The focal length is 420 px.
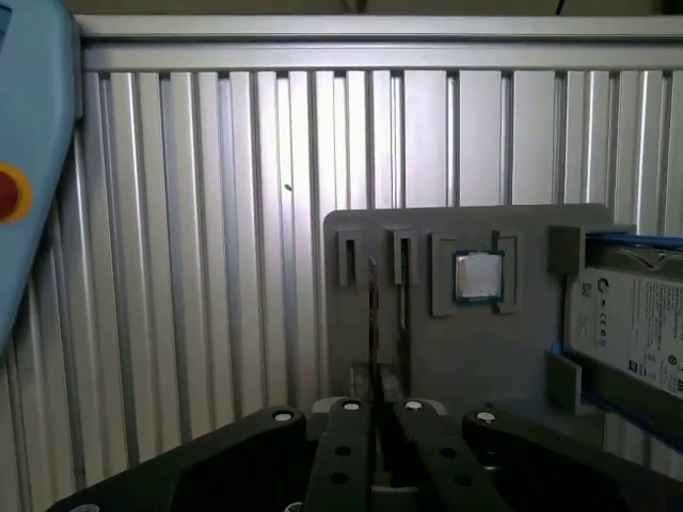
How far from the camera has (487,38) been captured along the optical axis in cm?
29.3

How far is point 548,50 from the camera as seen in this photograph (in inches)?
11.63

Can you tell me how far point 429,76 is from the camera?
293 mm

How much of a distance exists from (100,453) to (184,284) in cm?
14.2

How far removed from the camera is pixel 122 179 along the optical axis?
11.39 inches

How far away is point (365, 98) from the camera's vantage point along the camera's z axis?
0.293 metres

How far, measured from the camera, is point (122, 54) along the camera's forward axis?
0.280 meters

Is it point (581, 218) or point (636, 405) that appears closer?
point (636, 405)

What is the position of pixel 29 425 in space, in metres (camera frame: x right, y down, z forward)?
(-0.228, 0.119, 0.303)

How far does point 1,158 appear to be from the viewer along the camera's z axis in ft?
0.828

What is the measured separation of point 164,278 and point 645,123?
14.38 inches

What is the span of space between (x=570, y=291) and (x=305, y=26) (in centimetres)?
25.8

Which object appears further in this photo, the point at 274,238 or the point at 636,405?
the point at 274,238

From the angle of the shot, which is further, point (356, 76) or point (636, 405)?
point (356, 76)

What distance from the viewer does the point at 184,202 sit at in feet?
0.963

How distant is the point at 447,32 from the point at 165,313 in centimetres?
27.8

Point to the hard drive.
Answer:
(631,320)

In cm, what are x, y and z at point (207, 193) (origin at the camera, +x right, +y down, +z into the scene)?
(-9.4, -4.7, 29.4)
